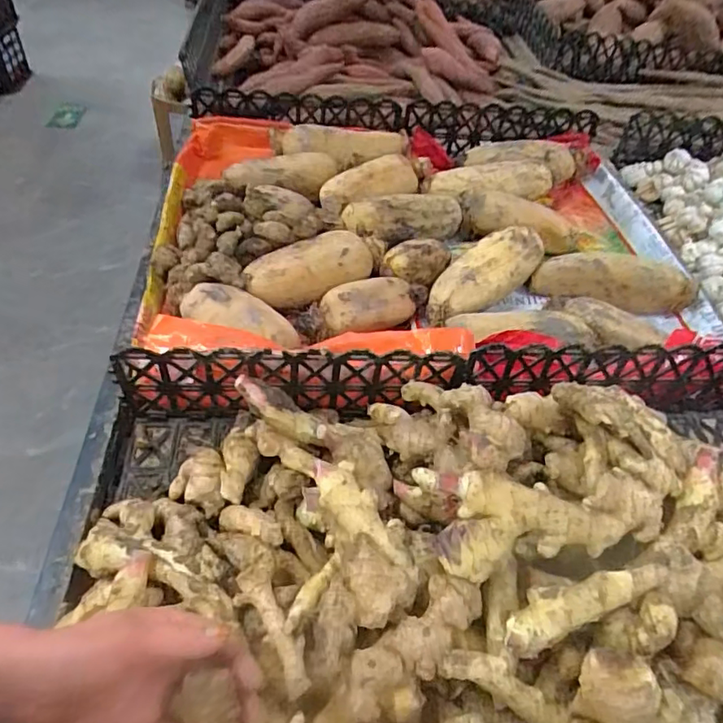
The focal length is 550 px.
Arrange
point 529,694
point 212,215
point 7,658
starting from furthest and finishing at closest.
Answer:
point 212,215 > point 529,694 > point 7,658

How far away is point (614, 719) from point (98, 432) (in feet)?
1.73

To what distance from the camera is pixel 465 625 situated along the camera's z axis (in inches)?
17.12

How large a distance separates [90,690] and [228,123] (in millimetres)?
929

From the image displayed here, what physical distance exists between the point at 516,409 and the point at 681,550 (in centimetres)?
18.6

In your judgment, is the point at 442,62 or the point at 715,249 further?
the point at 442,62

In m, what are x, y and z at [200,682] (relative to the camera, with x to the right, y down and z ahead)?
(-0.101, 0.201, 0.339)

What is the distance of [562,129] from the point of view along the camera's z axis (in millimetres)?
1168

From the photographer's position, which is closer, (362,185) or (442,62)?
(362,185)

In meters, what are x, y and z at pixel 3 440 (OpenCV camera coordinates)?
(-0.986, 0.218, 1.505)

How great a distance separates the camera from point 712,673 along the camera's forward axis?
39.1 cm

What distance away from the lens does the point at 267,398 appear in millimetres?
528

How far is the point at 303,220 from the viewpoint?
77.5cm

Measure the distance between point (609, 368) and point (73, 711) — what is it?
1.980ft

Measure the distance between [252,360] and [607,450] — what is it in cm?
35.8

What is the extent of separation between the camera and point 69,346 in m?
1.94

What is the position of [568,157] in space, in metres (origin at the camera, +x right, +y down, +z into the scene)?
(0.406, -0.401, 1.085)

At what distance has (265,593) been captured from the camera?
1.405ft

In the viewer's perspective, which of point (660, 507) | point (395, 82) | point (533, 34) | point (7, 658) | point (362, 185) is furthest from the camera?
point (533, 34)

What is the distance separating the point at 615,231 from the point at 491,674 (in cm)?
85.4

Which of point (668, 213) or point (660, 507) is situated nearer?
point (660, 507)

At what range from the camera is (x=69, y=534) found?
19.62 inches

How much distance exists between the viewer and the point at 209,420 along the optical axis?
2.053 feet
